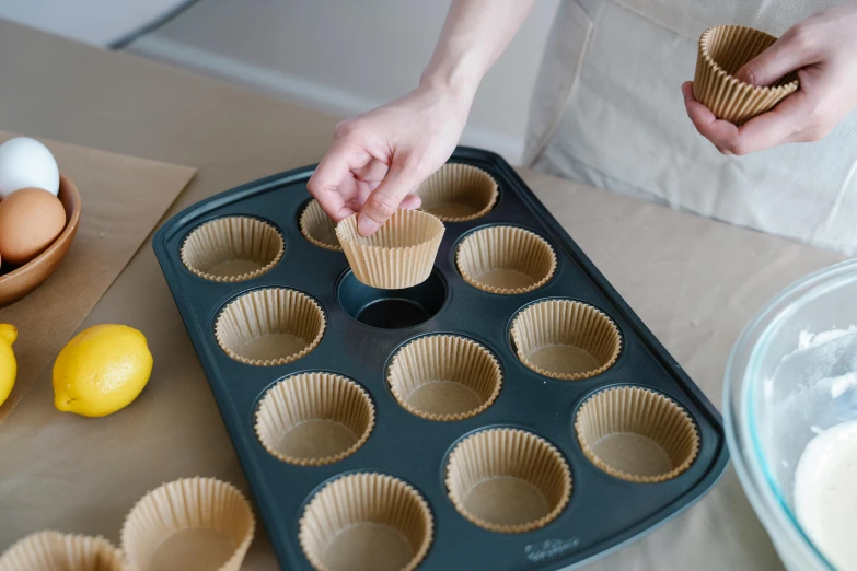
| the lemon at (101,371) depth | 67.4cm |
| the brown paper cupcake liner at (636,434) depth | 70.6cm |
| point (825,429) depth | 68.3cm |
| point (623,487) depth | 64.5cm |
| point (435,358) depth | 73.5cm |
